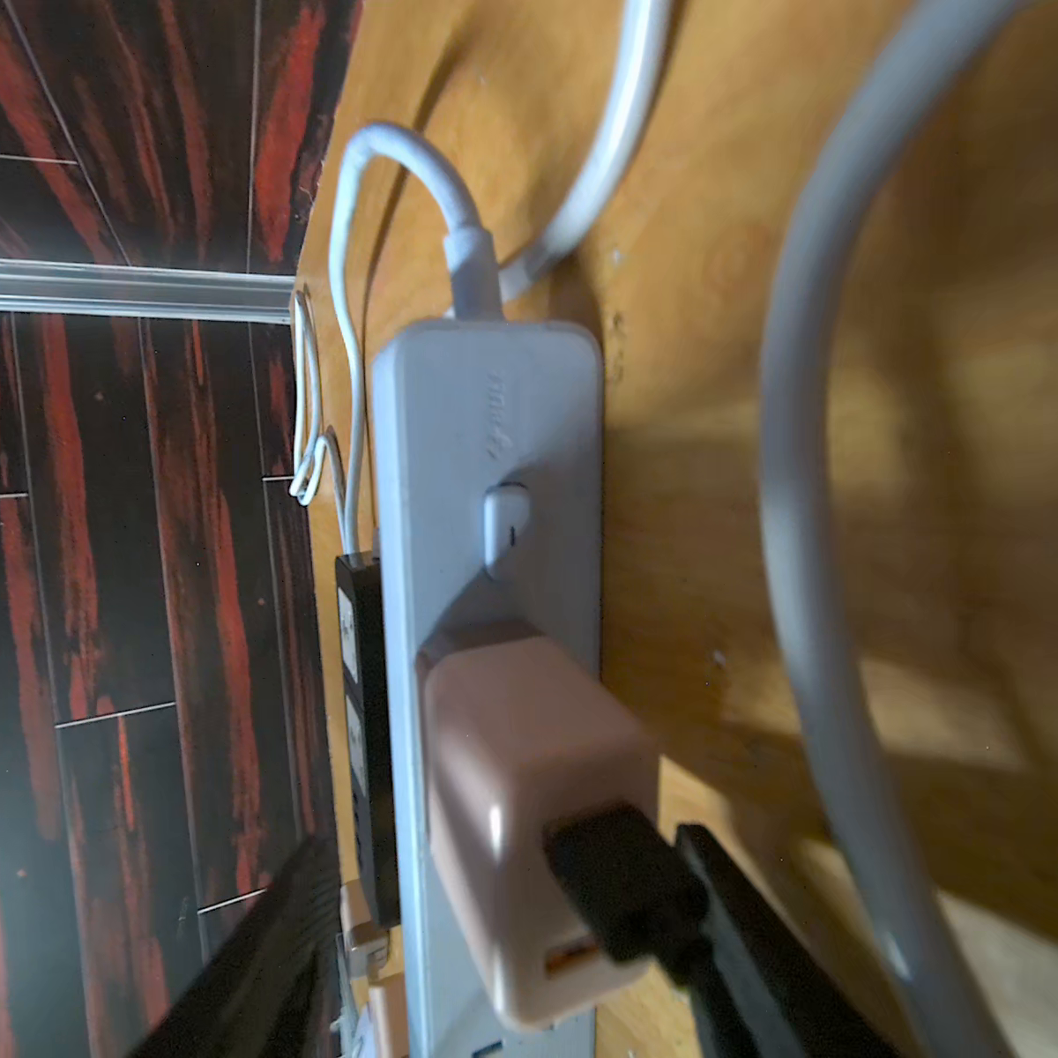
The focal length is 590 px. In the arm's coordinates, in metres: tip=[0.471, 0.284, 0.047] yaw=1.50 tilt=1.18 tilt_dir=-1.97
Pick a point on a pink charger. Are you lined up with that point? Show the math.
Pink charger: pixel (528, 778)
Where the gripper would land if lowered straight down: (492, 861)
Offset right in the image ≈ 0.017 m
Offset up in the image ≈ 0.023 m
Image right, in the arm's axes = (cos(yaw), sin(yaw)) = (cos(1.50), sin(1.50)) = (0.071, 0.997)
Image up, in the arm's axes = (-sin(yaw), cos(yaw)) = (-0.997, 0.071)
Move = offset right * image right + offset up * image up = 0.017 * (0.071, 0.997) + 0.023 * (-0.997, 0.071) = (-0.022, 0.019) m
Goal = tip + move = (0.471, 0.284) + (-0.022, 0.019) = (0.449, 0.303) m
Length of the move = sqrt((-0.022)^2 + 0.019^2) = 0.029 m
Lined up (within 0.02 m)? 0.029 >= 0.02, so no
